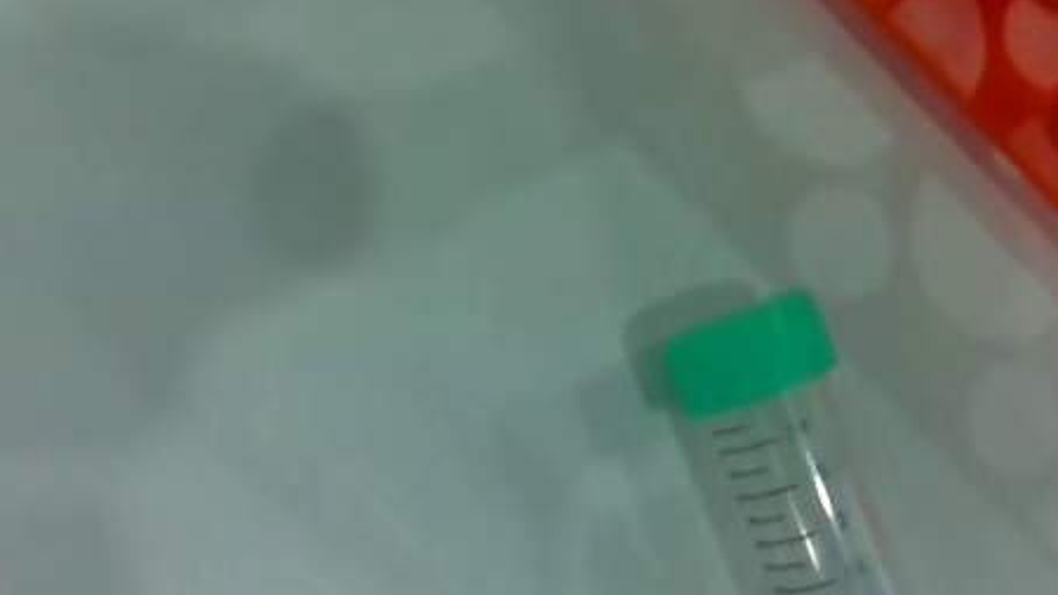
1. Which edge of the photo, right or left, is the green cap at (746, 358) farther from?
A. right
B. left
B
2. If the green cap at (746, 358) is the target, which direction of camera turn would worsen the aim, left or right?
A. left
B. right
A
